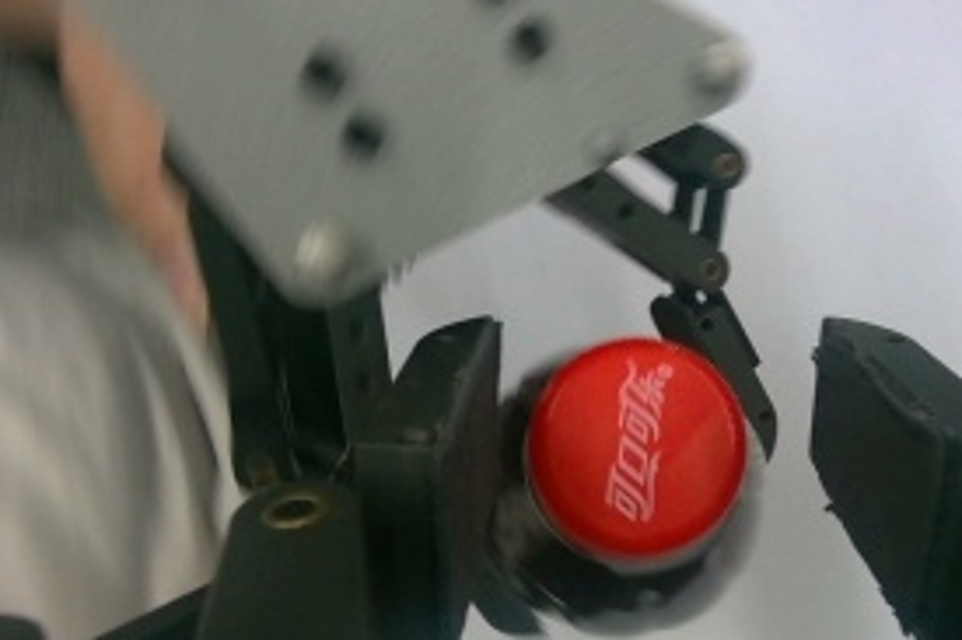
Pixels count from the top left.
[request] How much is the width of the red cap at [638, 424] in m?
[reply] 0.028 m.
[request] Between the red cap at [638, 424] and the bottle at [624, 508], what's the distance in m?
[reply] 0.011 m.
